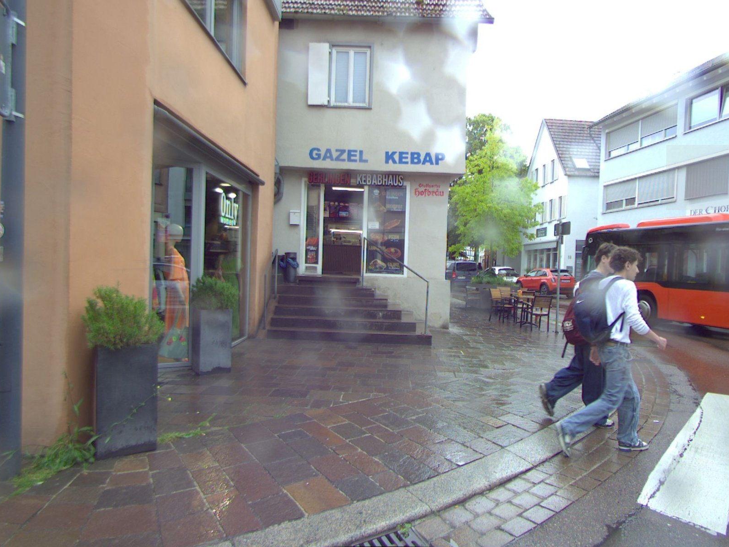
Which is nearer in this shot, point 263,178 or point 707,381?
point 263,178

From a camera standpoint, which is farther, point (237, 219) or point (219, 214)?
point (237, 219)

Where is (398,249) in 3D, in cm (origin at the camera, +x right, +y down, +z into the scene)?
(80, -55, 1047)

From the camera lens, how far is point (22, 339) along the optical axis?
3.35 meters

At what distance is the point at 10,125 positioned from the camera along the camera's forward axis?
120 inches

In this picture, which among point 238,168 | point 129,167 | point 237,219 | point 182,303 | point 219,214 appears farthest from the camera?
point 237,219

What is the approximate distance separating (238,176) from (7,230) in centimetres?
463

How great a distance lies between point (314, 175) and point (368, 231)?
1.77 meters

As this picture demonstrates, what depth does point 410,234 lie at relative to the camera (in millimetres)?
10420

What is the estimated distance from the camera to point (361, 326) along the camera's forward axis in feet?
27.5

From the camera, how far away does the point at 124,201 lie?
161 inches

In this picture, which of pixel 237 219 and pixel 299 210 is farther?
pixel 299 210

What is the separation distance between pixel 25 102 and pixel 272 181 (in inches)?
265

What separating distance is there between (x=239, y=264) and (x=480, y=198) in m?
10.6

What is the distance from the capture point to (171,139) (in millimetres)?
5358

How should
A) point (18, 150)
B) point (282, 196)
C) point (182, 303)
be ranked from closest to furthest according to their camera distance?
point (18, 150), point (182, 303), point (282, 196)

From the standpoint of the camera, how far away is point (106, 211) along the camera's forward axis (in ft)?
12.6

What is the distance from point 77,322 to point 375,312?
18.9ft

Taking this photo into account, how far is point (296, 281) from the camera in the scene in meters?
9.29

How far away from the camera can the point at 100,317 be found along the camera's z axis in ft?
11.1

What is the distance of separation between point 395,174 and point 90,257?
7601 mm

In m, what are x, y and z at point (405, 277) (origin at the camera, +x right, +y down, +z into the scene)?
(0.96, 0.09, 10.38)

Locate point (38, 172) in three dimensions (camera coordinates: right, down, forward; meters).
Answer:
(-2.34, -0.70, 3.34)
